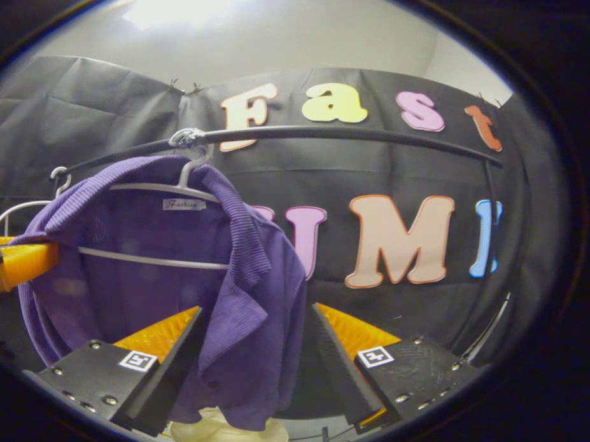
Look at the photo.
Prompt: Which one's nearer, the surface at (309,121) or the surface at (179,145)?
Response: The surface at (179,145).

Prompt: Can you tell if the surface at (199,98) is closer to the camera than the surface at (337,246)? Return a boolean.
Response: False

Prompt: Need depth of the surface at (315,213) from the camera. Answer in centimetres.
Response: About 65.2 cm.

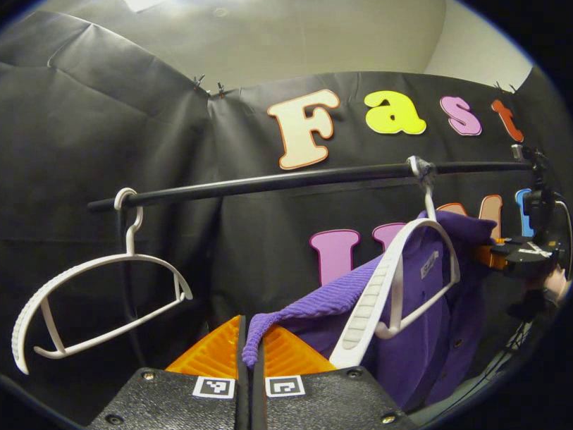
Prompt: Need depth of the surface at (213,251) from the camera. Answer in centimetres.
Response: About 69.0 cm.

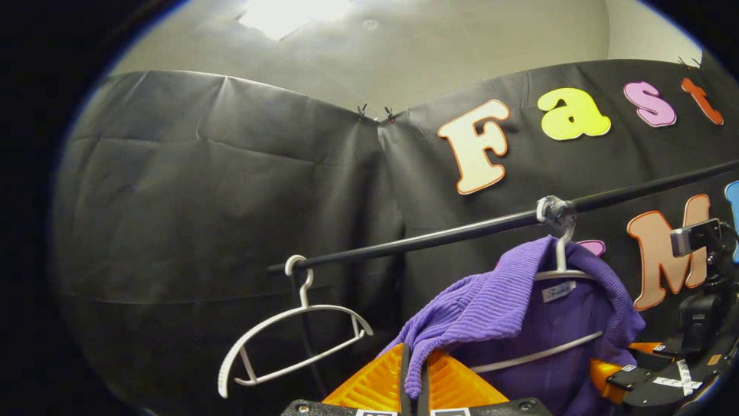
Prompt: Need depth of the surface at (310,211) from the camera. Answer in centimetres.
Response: About 63.9 cm.

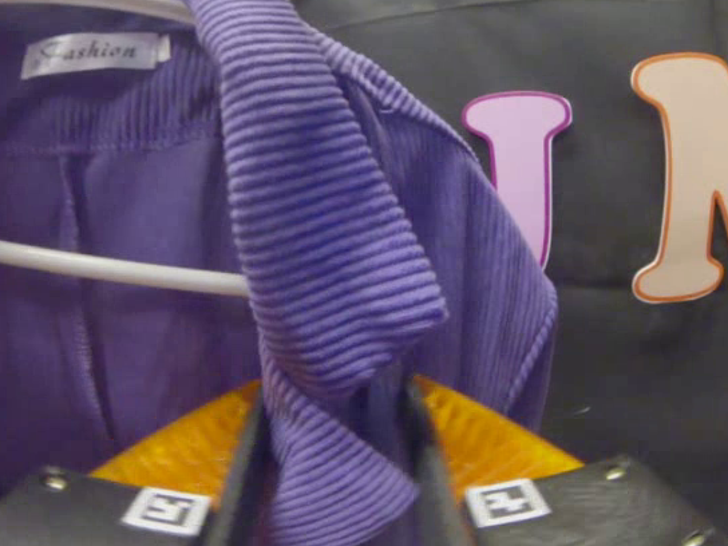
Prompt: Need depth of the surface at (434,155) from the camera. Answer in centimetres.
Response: About 13.1 cm.

